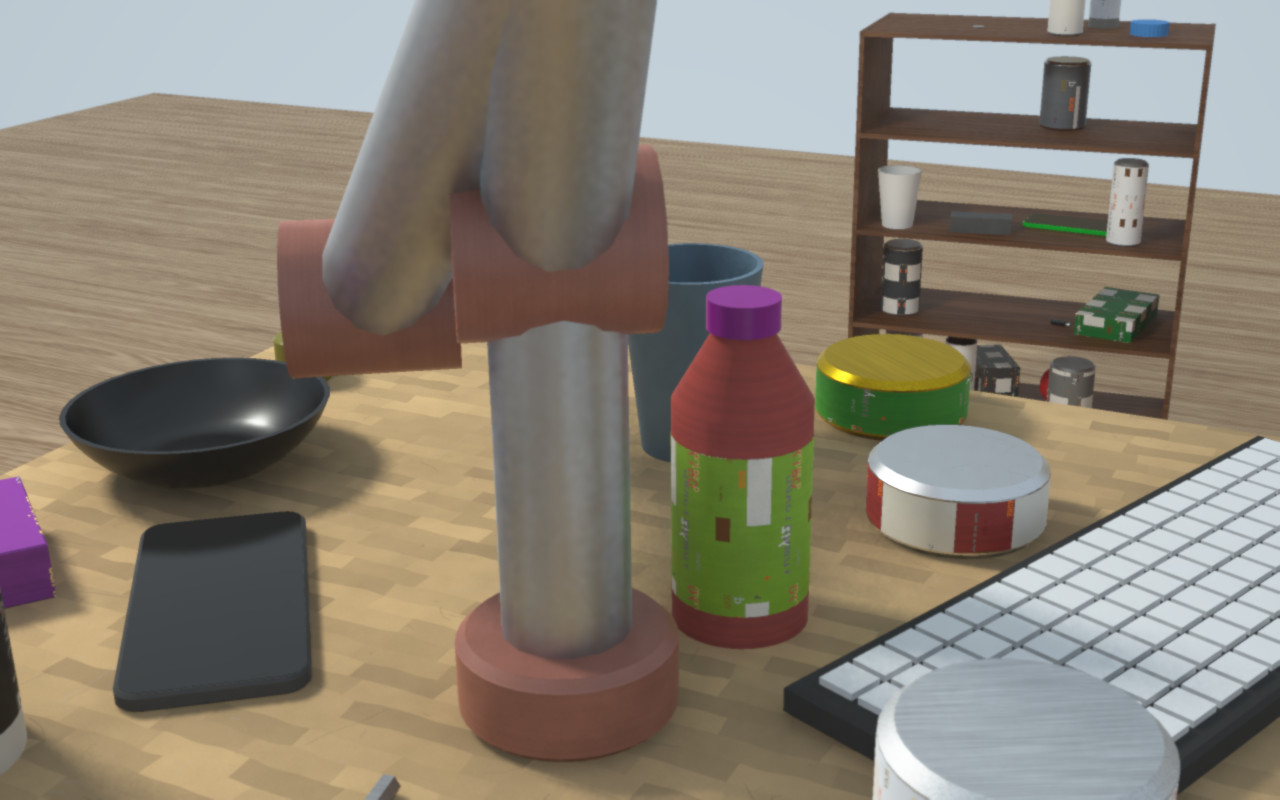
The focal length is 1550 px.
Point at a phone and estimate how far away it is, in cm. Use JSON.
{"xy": [216, 613], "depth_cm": 65.6}
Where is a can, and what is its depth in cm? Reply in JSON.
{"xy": [891, 385], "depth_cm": 82.7}
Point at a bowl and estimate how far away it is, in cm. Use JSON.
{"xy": [195, 420], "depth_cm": 85.9}
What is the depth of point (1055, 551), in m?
0.680
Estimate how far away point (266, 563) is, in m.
0.698
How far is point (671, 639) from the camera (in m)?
0.582
